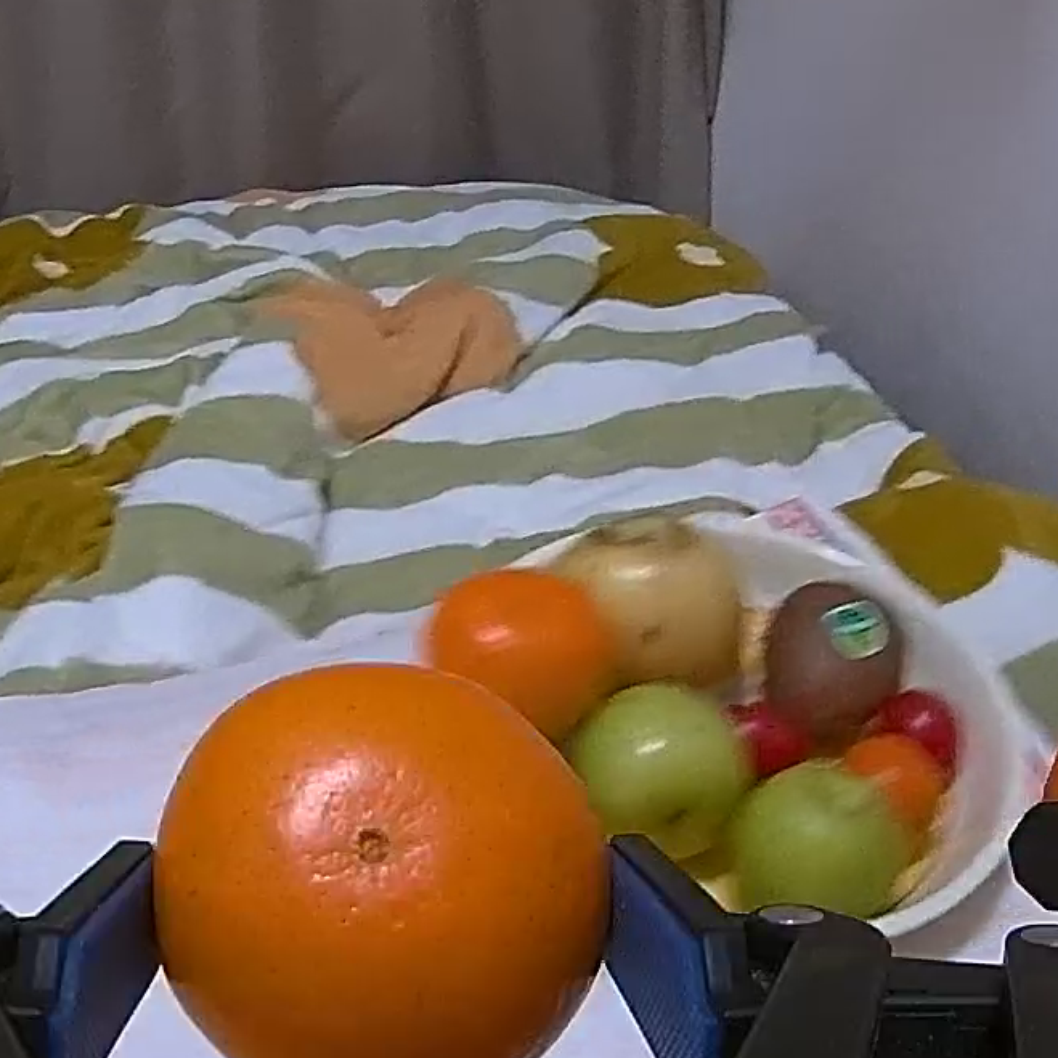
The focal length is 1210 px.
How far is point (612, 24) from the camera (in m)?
1.402
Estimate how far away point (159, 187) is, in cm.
142.4
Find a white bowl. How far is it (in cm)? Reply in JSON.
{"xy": [976, 692], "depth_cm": 39.0}
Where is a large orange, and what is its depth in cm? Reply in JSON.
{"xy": [378, 888], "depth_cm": 12.6}
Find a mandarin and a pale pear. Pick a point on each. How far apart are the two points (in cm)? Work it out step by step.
Mandarin: at (520, 641), depth ≈ 35.5 cm
Pale pear: at (651, 598), depth ≈ 38.4 cm
Offset in the image plane ≈ 4.8 cm
Depth offset = 38.4 − 35.5 = 2.9 cm
Distance = √(offset in the image plane² + depth offset²) = √(4.8² + 2.9²) = 5.6 cm
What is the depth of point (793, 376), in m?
0.956
